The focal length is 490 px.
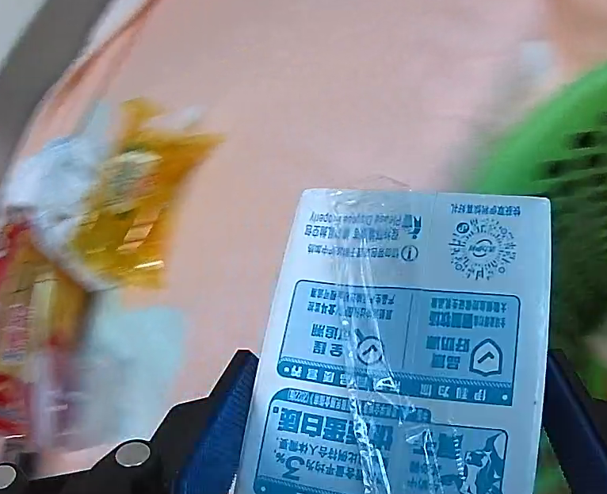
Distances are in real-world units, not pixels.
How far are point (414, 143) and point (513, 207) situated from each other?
111mm

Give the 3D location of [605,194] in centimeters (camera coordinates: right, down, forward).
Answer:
(17.9, -3.1, 25.1)

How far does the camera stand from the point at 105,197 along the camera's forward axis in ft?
0.851

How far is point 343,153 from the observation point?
0.231 metres

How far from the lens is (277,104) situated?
279 mm

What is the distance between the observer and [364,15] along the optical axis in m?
0.264

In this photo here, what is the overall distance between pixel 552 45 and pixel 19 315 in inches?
13.66

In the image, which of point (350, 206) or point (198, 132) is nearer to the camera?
point (350, 206)

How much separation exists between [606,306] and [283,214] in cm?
26.9

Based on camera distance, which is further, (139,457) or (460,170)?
(460,170)

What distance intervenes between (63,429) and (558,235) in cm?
32.6

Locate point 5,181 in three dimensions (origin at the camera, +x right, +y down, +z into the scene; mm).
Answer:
(-370, -74, 514)

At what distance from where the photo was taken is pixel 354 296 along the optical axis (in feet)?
0.350

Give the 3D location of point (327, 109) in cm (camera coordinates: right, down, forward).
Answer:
(1.1, -7.2, 25.1)

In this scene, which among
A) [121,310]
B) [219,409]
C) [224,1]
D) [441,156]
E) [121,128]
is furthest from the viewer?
[224,1]

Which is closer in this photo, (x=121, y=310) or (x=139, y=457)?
(x=139, y=457)

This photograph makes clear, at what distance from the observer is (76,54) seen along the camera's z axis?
517mm

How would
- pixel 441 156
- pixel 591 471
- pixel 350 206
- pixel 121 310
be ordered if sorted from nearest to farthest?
pixel 591 471 < pixel 350 206 < pixel 441 156 < pixel 121 310

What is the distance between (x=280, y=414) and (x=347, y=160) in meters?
0.151

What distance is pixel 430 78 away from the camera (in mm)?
216

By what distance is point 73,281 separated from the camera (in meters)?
0.303

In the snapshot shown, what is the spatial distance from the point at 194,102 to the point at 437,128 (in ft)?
0.673

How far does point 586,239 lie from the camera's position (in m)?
0.273
